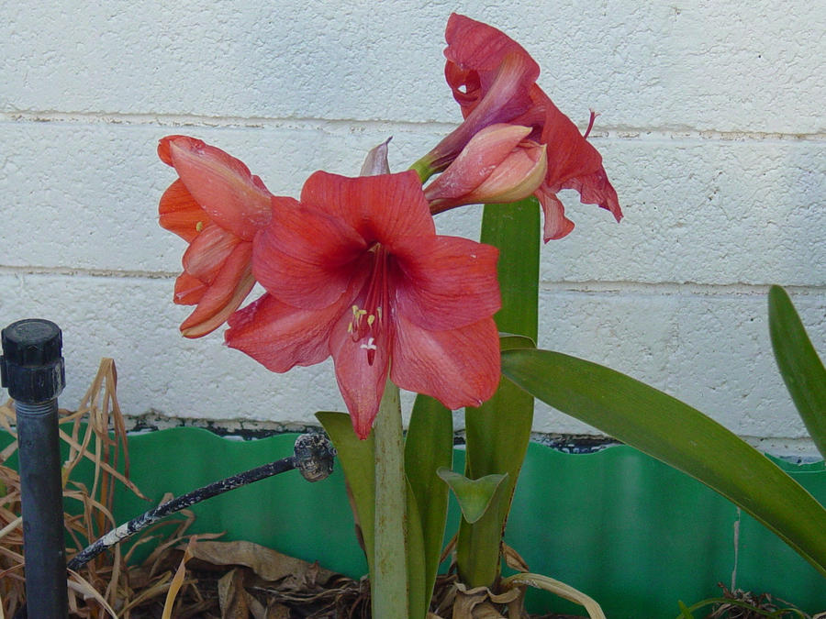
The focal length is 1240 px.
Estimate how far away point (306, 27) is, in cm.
102.4
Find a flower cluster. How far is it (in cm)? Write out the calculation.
Pixel: (382, 238)
Edges: (184, 334), (587, 143)
Span in the image = √((587 - 184)² + (334 - 143)²) = 446 px
Actual span ≈ 23.9 cm
Distance = focal length × actual span / span in the image = 1240 × 23.9 / 446 = 66.4 cm
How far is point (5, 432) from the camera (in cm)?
109.1
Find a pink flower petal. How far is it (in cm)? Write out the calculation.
Pixel: (373, 204)
Edges: (302, 189), (432, 218)
Span in the image = √((432 - 302)² + (218 - 189)²) = 133 px
Actual span ≈ 6.7 cm
Distance = focal length × actual span / span in the image = 1240 × 6.7 / 133 = 62.5 cm
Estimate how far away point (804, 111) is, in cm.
102.4
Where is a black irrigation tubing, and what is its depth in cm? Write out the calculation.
Pixel: (301, 459)
Edges: (66, 566), (332, 447)
Span in the image = √((332 - 66)² + (566 - 447)²) = 291 px
Actual span ≈ 18.8 cm
Distance = focal length × actual span / span in the image = 1240 × 18.8 / 291 = 80.1 cm
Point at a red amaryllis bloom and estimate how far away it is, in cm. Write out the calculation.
Pixel: (373, 295)
Edges: (257, 237), (497, 358)
Span in the image = √((497 - 257)² + (358 - 237)²) = 269 px
Actual span ≈ 14.2 cm
Distance = focal length × actual span / span in the image = 1240 × 14.2 / 269 = 65.5 cm
